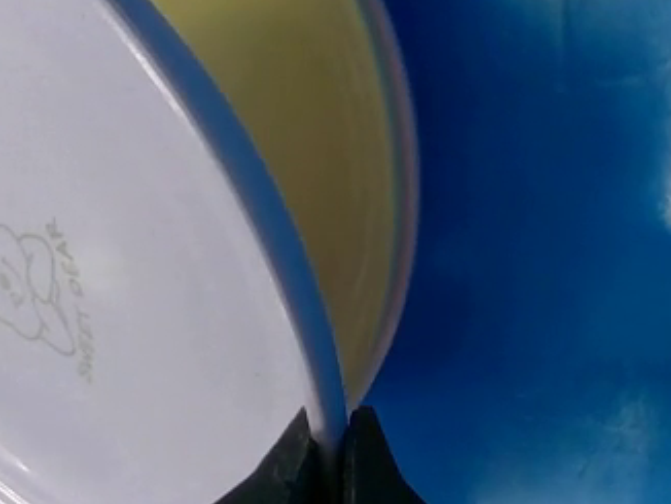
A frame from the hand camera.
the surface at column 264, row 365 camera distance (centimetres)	14.8
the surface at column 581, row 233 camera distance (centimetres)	19.1
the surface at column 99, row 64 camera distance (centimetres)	13.7
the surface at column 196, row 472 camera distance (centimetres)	17.5
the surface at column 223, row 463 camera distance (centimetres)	16.9
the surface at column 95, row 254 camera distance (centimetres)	16.3
